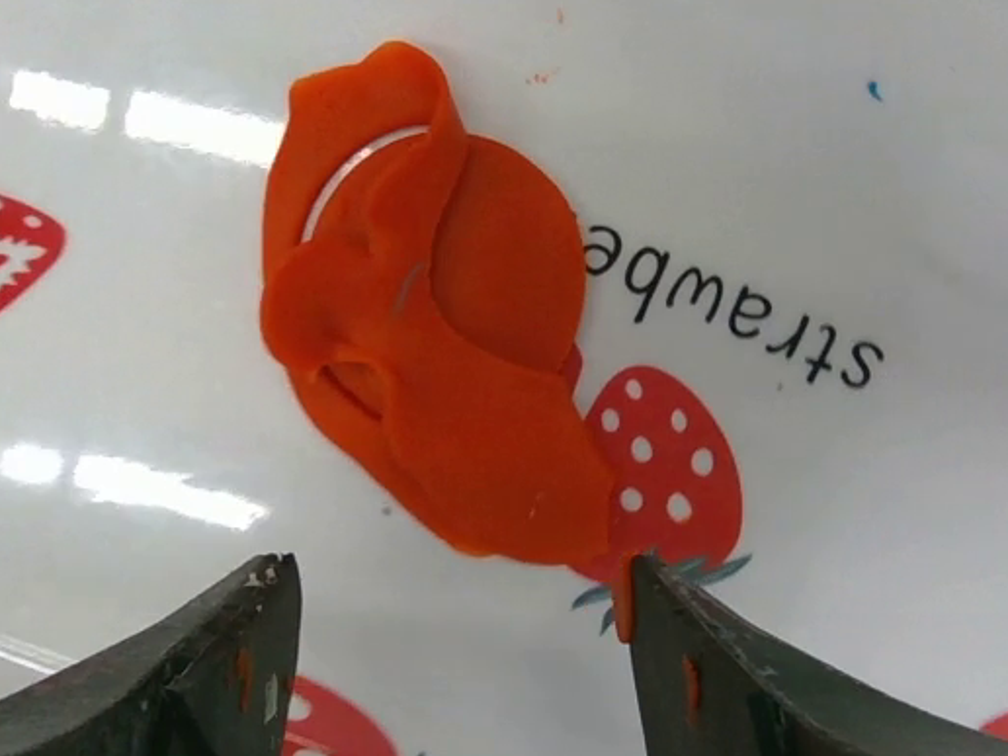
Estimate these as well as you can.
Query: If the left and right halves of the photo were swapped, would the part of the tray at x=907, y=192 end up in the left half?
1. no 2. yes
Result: 2. yes
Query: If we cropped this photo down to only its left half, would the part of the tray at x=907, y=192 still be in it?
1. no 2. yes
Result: 1. no
